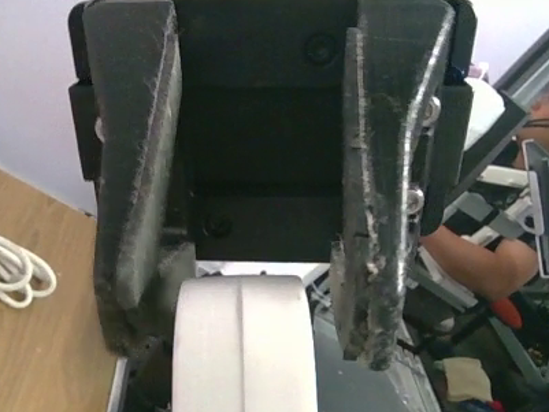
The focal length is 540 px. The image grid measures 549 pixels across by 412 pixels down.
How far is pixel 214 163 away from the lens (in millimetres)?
137

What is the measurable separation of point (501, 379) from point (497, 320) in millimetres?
526

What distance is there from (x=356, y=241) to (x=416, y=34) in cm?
4.6

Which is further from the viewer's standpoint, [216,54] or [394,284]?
[216,54]

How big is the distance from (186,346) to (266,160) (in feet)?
0.259

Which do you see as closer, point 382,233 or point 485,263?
point 382,233

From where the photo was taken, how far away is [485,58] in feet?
2.357

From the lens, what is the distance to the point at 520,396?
10.551 ft

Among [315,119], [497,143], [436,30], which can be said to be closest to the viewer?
[436,30]

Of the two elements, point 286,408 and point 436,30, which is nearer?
point 286,408

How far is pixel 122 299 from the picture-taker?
0.258 ft

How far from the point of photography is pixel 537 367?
11.137 ft

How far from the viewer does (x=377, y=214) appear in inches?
3.23

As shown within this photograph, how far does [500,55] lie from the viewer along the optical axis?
72.0 centimetres

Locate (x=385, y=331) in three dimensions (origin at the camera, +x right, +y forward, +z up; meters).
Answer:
(0.017, 0.081, -0.019)

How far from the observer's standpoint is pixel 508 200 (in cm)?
90.3

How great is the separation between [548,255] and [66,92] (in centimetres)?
63.5

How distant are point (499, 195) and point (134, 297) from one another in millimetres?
910

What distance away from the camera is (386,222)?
8.1 centimetres

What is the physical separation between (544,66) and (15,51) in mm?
642

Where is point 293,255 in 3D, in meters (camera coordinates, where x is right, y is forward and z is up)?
(0.005, 0.151, -0.014)

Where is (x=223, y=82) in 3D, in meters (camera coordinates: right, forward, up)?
(-0.012, 0.124, 0.028)

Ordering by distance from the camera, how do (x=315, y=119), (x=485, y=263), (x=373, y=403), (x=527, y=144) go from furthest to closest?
(x=485, y=263)
(x=373, y=403)
(x=527, y=144)
(x=315, y=119)
